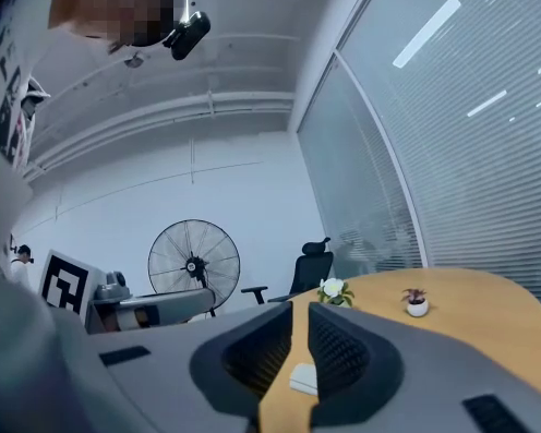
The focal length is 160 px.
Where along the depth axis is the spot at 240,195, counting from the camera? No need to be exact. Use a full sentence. The distance from the camera to the spot at 240,195 is 1.9 meters.
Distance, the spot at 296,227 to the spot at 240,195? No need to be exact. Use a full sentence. The actual distance between the spot at 296,227 and the spot at 240,195 is close to 0.7 meters.
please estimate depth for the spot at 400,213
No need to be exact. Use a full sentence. Seen from the camera, the spot at 400,213 lies at a depth of 0.7 meters.
